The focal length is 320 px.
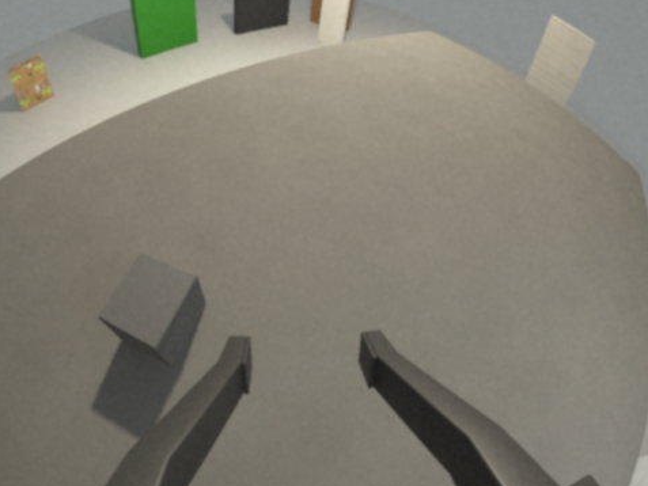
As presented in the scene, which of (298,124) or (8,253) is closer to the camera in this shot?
(8,253)

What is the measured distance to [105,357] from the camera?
20.6 centimetres

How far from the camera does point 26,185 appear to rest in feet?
0.939

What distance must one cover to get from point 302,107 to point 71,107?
1.881m

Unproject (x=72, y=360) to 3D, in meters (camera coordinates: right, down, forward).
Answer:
(-0.202, 0.100, 0.196)

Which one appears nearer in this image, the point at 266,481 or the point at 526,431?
the point at 266,481

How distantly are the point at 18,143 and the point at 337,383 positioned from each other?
6.845 ft

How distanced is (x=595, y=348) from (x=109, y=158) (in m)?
0.653

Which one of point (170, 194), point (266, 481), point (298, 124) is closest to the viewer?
point (266, 481)

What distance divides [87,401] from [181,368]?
8.5 cm

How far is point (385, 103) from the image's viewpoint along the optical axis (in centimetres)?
50.4

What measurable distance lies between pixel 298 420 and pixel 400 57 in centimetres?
75.8

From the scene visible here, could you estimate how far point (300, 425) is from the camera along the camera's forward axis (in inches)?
8.31

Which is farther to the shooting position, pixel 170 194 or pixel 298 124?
pixel 298 124

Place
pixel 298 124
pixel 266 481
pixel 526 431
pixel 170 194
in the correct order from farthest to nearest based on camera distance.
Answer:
pixel 298 124, pixel 170 194, pixel 526 431, pixel 266 481

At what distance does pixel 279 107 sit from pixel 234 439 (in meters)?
0.422

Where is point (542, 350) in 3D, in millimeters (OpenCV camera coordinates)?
(234, 113, 277)

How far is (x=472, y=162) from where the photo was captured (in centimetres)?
44.6

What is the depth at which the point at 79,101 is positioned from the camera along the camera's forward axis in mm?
1468

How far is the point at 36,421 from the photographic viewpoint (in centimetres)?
15.6

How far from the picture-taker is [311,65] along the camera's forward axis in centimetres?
55.9

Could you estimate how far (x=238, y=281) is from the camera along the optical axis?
27.2 cm

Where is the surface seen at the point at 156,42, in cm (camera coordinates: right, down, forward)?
(-120.0, -150.4, 185.4)
